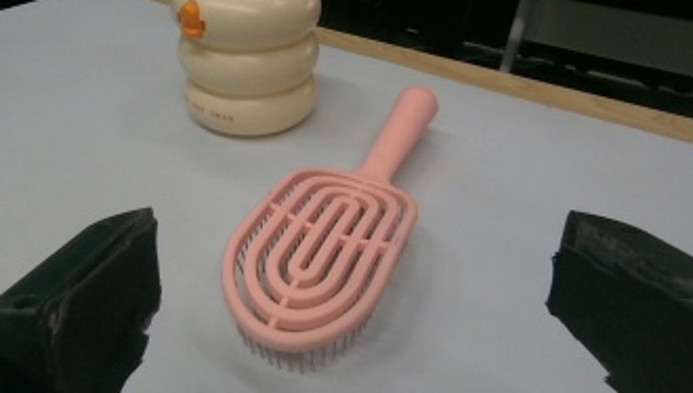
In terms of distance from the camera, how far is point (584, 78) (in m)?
1.970

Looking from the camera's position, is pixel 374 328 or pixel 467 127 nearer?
pixel 374 328

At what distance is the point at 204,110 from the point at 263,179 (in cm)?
7.5

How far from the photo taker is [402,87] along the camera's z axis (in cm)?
42.1

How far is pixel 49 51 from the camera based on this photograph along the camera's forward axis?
17.17 inches

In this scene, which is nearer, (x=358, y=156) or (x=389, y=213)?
(x=389, y=213)

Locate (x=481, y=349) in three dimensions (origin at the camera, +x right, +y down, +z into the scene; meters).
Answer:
(0.061, 0.070, 0.212)

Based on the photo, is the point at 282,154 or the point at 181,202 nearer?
the point at 181,202

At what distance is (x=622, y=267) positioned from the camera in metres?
0.077

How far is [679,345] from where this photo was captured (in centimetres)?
6.8

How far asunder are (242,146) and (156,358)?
0.173 metres

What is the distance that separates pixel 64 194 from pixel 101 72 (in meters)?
0.182

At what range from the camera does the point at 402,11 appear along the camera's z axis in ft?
6.932

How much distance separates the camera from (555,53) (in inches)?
76.73

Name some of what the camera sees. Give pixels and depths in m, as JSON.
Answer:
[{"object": "brush", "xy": [328, 251], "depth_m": 0.208}, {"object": "cup", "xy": [248, 49], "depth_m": 0.296}]

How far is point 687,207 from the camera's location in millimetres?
308

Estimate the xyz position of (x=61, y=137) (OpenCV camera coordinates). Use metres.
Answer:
(-0.211, -0.044, 0.321)

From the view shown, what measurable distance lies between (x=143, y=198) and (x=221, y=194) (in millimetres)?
48
